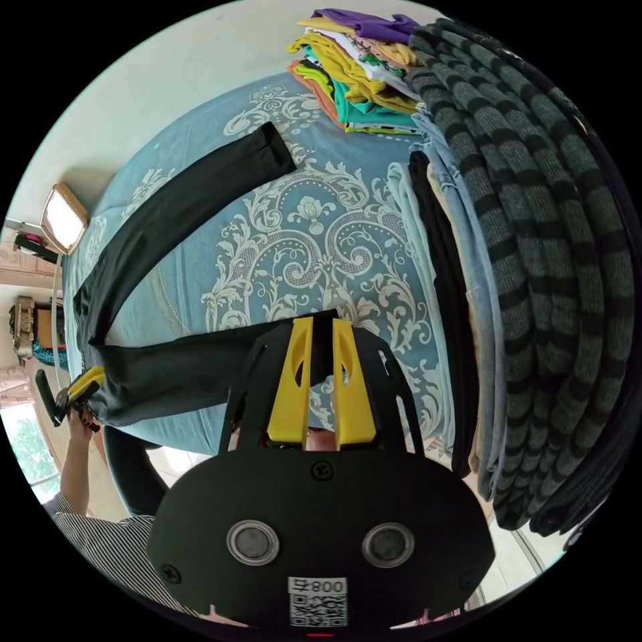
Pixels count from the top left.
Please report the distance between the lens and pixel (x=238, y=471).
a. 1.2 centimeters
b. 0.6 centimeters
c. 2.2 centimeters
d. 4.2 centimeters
d.
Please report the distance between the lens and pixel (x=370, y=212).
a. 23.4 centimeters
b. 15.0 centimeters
a.
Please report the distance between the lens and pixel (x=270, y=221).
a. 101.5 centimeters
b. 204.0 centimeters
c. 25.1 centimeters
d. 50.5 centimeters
c.
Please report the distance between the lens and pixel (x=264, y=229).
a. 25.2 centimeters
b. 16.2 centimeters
a.
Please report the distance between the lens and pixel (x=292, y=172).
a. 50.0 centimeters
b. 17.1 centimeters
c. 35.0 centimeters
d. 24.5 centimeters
d.
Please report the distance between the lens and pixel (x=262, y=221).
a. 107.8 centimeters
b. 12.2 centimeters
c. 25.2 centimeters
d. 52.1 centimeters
c.
